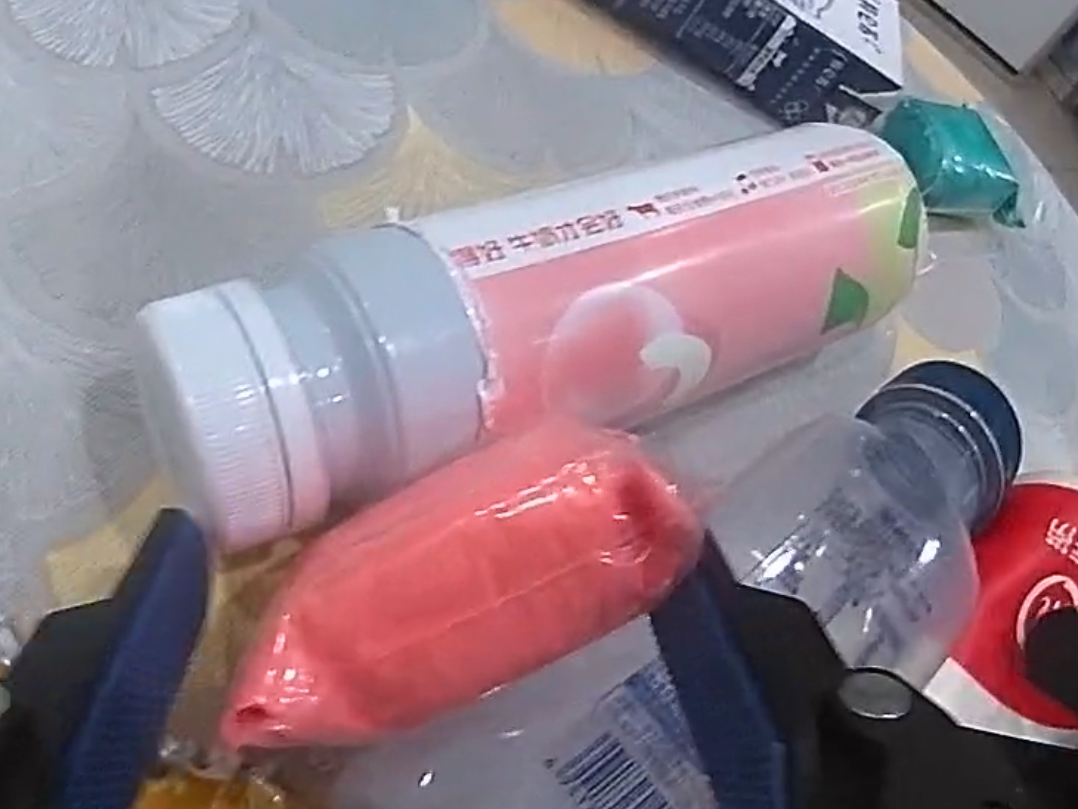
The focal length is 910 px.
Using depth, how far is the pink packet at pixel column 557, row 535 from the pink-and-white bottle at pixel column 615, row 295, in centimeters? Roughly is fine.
6cm
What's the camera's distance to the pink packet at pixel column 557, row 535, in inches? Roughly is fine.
4in
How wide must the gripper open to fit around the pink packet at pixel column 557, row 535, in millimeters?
24mm
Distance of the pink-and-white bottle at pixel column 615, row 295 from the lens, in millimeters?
143mm
